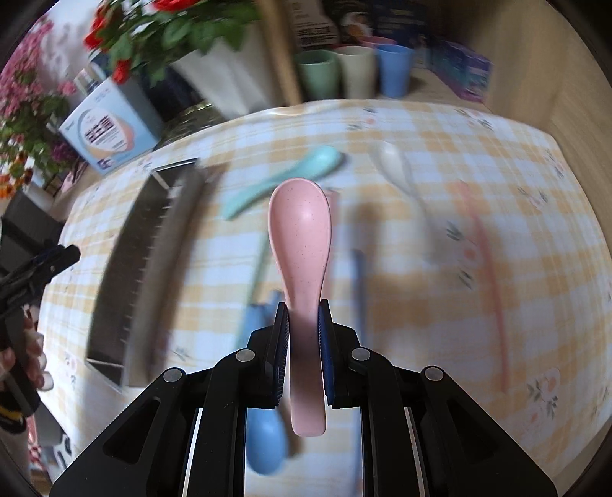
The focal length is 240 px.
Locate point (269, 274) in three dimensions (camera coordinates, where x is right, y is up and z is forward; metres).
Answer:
(-0.030, -0.019, 0.215)

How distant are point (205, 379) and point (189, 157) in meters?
0.370

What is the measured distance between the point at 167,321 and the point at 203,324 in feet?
0.157

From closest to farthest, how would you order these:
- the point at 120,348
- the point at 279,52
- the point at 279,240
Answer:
the point at 279,240, the point at 120,348, the point at 279,52

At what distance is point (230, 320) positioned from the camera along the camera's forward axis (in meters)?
0.202

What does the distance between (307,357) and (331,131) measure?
11.35 inches

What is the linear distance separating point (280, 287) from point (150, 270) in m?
0.132

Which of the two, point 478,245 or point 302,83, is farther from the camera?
point 302,83

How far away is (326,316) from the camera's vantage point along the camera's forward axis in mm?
98

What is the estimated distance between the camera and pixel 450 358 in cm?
15.1

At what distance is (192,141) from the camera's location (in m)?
0.357

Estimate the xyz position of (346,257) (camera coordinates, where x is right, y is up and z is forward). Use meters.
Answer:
(0.040, -0.003, 0.208)

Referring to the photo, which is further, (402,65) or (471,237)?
(402,65)

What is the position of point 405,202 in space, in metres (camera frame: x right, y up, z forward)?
(0.106, 0.052, 0.222)

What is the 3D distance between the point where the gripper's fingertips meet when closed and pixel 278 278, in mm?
87

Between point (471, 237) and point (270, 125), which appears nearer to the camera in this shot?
point (471, 237)

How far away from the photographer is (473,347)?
149 mm

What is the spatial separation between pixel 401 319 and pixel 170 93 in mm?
686

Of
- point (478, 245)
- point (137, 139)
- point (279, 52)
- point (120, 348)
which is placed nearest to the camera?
point (478, 245)

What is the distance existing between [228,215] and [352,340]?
0.206m

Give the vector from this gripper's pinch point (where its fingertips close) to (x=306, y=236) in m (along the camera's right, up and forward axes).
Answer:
(0.002, 0.046, 0.001)

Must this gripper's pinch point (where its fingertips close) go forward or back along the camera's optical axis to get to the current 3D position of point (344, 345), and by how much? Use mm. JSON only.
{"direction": "back", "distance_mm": 50}

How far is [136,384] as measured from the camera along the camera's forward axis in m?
0.164

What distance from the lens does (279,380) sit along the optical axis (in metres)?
0.069

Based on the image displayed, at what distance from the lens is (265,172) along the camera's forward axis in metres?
0.278

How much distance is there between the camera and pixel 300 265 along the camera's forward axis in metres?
0.126

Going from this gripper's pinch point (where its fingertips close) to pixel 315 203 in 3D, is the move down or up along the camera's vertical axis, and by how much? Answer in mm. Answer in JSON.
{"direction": "up", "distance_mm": 65}
